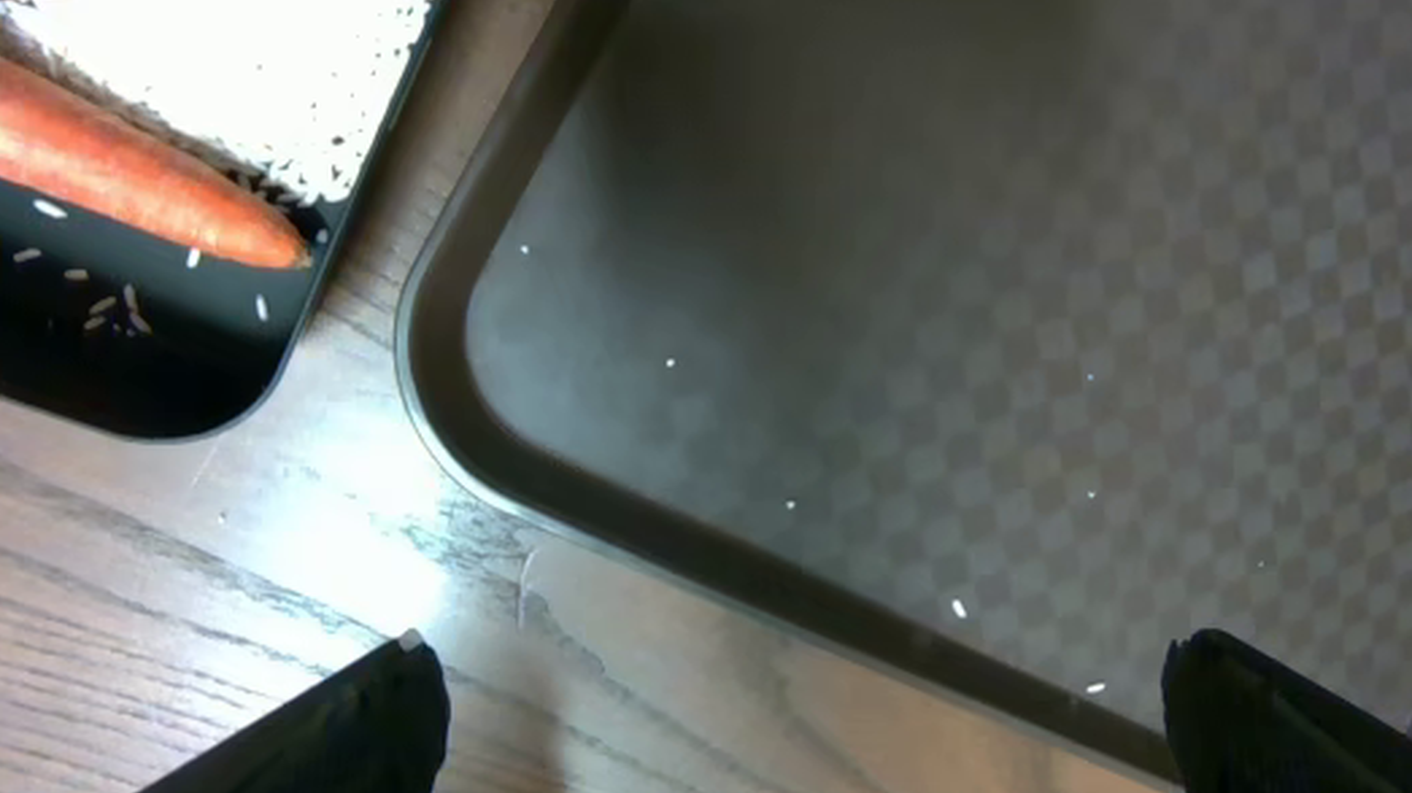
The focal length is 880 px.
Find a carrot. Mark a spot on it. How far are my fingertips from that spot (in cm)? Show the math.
Where the fingertips would meet: pixel (799, 681), depth ≈ 9.5 cm
Carrot: pixel (25, 130), depth ≈ 18.1 cm
Ahead = object depth - fingertip depth = 18.1 - 9.5 = 8.6 cm
Right of the fingertips ≈ -16.2 cm
Down from the fingertips ≈ -8.4 cm
Distance = √(ahead² + right² + down²) = √(8.6² + (-16.2)² + (-8.4)²) = 20.2 cm
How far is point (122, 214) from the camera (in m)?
0.194
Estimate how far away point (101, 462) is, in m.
0.218
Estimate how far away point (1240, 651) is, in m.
0.085
